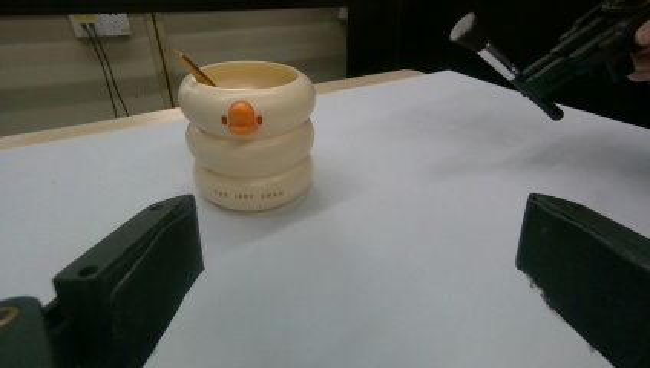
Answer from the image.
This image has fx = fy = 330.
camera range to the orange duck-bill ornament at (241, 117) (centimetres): 21
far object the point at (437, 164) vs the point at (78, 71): point at (78, 71)
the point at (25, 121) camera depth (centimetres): 114
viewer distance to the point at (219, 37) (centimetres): 144
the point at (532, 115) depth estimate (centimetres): 48
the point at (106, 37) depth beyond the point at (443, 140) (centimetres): 78
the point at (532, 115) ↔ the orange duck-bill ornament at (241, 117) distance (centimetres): 45
